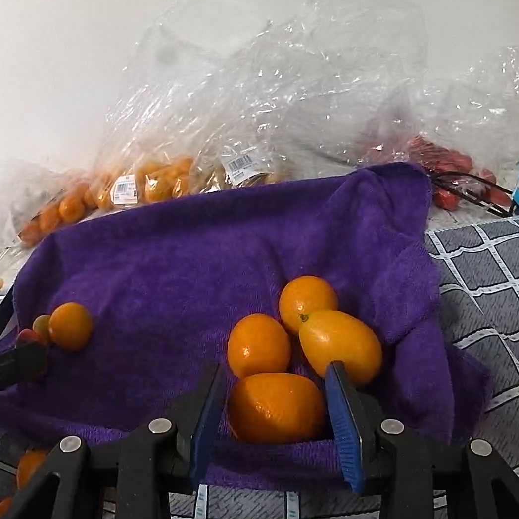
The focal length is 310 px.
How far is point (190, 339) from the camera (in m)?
0.18
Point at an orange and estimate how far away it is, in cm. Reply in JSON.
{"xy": [259, 346], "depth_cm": 13.8}
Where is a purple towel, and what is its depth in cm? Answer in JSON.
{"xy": [166, 277], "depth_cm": 22.8}
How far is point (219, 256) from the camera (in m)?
0.23
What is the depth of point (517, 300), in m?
0.15
